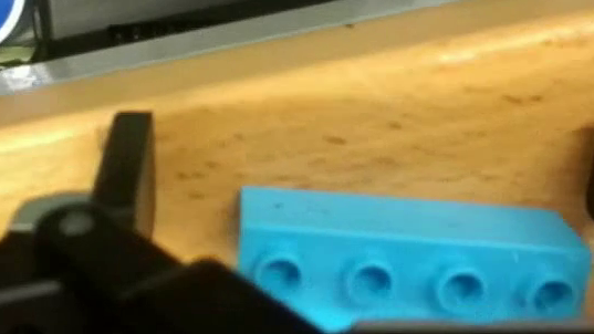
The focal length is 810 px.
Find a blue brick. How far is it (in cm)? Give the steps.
Location: (362, 257)
Endpoints: (239, 255), (586, 281)
Size in pixels = √((586 - 239)² + (281 - 255)²) = 348 px
Real size ≈ 6.2 cm
Depth = focal length · real size / size in pixels = 810 · 6.2 / 348 = 14.4 cm
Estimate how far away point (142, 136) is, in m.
0.139
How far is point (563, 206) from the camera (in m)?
0.159
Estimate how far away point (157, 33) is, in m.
0.300
